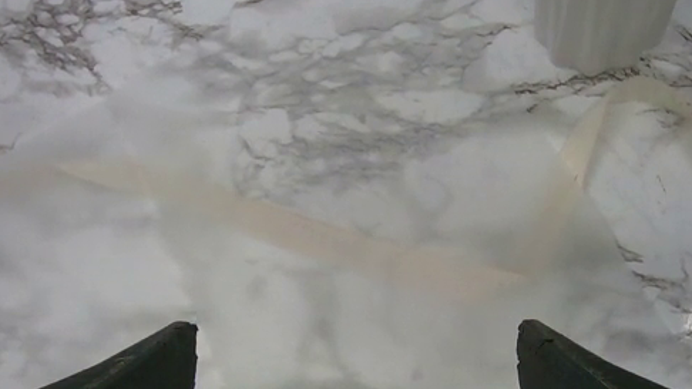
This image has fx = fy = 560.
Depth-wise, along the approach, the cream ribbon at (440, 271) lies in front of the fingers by 15cm.
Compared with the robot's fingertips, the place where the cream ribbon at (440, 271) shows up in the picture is higher.
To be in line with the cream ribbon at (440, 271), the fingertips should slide 5cm to the right.
